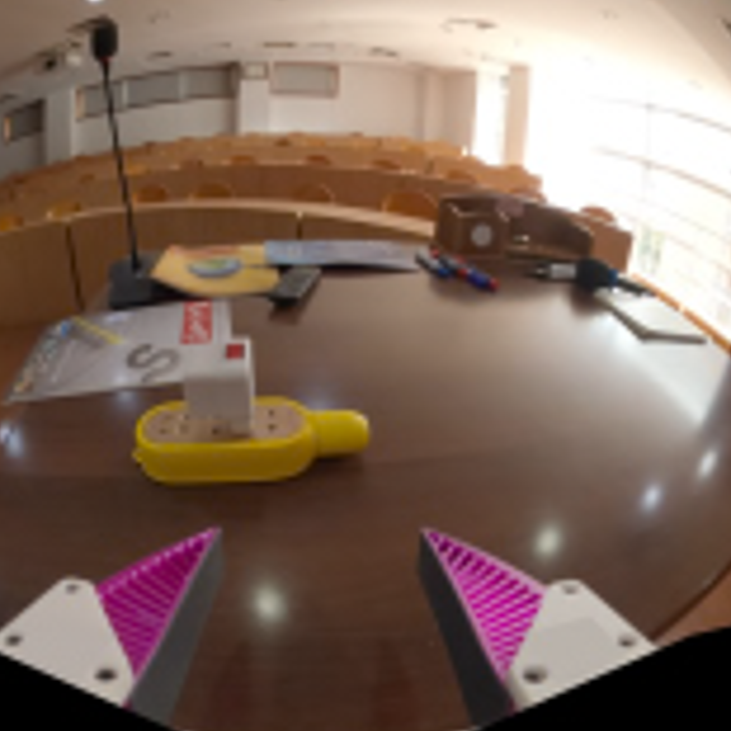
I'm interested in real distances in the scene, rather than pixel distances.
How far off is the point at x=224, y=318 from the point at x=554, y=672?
21.0 in.

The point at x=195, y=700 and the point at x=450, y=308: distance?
22.7 in.

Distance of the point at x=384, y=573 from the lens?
9.4 in.

